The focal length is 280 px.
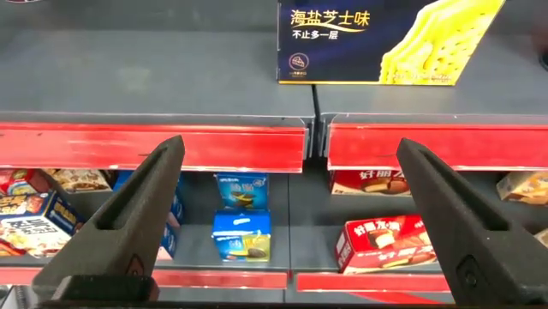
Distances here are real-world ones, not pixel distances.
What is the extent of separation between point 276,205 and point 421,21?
0.499 m

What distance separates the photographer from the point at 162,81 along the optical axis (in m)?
0.258

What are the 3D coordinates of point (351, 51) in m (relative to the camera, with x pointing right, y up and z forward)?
(0.064, 0.083, 0.226)

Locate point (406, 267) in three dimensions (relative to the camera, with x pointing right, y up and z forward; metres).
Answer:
(0.259, -0.220, 0.540)

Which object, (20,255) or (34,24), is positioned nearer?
(34,24)

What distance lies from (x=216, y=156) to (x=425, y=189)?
0.557 feet

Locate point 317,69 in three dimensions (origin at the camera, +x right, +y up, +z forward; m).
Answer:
(0.038, 0.073, 0.239)

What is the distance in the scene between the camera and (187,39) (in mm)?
309

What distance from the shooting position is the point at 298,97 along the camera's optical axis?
24.0 centimetres

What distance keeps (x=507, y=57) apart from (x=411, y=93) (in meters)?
0.125

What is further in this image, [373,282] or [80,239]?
[373,282]

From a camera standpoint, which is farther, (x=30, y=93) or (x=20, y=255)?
(x=20, y=255)

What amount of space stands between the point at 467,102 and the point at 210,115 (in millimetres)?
213

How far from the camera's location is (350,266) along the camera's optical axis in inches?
20.13

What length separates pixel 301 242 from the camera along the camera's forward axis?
1.947ft

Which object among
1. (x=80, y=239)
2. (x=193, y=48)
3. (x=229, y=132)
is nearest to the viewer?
(x=80, y=239)

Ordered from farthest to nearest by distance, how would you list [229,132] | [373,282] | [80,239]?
[373,282] > [229,132] > [80,239]

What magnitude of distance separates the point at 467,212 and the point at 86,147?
0.264 m

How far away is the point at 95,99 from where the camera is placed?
0.240 meters

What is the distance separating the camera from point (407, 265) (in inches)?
21.02

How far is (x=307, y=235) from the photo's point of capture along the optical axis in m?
0.602

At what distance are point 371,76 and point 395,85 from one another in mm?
25

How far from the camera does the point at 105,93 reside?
0.810ft
